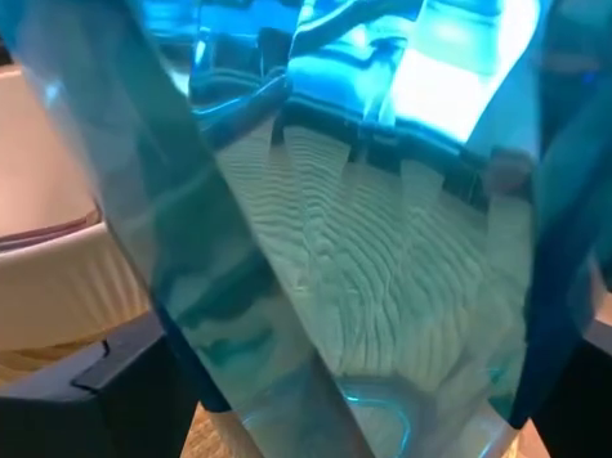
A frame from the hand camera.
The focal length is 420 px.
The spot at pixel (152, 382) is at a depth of 73 millimetres.
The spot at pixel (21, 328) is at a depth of 128 millimetres.
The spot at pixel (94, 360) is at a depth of 67 millimetres.
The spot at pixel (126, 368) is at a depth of 65 millimetres.
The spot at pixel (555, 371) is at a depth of 79 millimetres.
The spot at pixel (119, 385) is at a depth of 63 millimetres.
